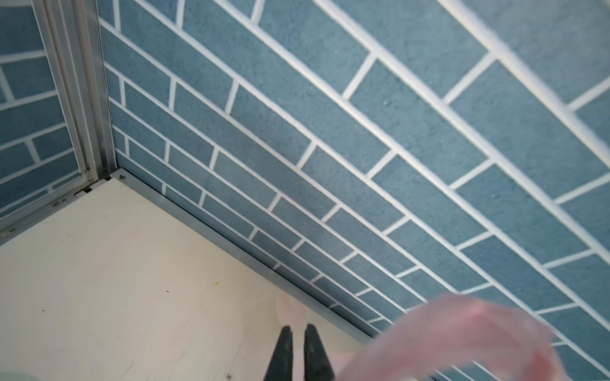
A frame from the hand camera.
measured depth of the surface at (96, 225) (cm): 26.4
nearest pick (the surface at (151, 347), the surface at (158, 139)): surface at (151, 347)
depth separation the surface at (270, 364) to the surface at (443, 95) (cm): 10.5
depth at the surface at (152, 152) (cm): 30.8
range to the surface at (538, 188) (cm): 18.6
